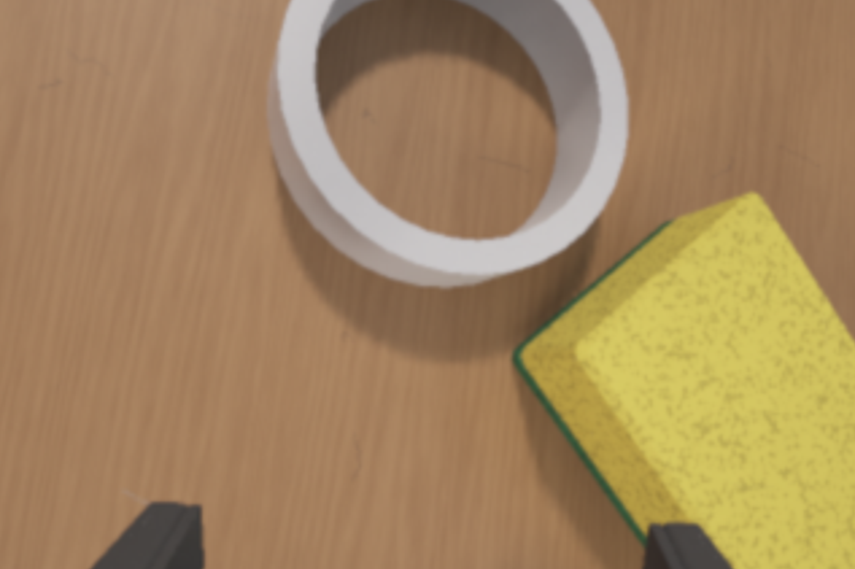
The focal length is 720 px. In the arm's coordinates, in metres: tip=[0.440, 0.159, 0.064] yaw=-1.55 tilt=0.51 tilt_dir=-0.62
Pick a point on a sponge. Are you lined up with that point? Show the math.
Sponge: at (743, 419)
Spot straight below the gripper: (332, 482)
Gap right in the image: about 0.093 m
Gap up in the image: about 0.020 m
Image right, in the arm's axes = (cos(yaw), sin(yaw)) = (cos(-1.55), sin(-1.55)) = (0.021, -1.000)
Image up, in the arm's axes = (-sin(yaw), cos(yaw)) = (1.000, 0.021)
Move = gap right * image right + gap up * image up = 0.093 * (0.021, -1.000) + 0.020 * (1.000, 0.021) = (0.022, -0.093) m
Goal = tip + move = (0.440, 0.159) + (0.022, -0.093) = (0.462, 0.066) m
Distance to move = sqrt(0.022^2 + (-0.093)^2) = 0.096 m
Lined up (within 0.02 m)? 0.096 >= 0.02, so no
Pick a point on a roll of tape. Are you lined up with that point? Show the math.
Roll of tape: at (529, 20)
Spot straight below the gripper: (332, 482)
Gap right in the image: about 0.047 m
Gap up in the image: about 0.128 m
Image right, in the arm's axes = (cos(yaw), sin(yaw)) = (cos(-1.55), sin(-1.55)) = (0.021, -1.000)
Image up, in the arm's axes = (-sin(yaw), cos(yaw)) = (1.000, 0.021)
Move = gap right * image right + gap up * image up = 0.047 * (0.021, -1.000) + 0.128 * (1.000, 0.021) = (0.129, -0.044) m
Goal = tip + move = (0.440, 0.159) + (0.129, -0.044) = (0.569, 0.115) m
Distance to move = sqrt(0.129^2 + (-0.044)^2) = 0.136 m
Lined up (within 0.02 m)? 0.136 >= 0.02, so no
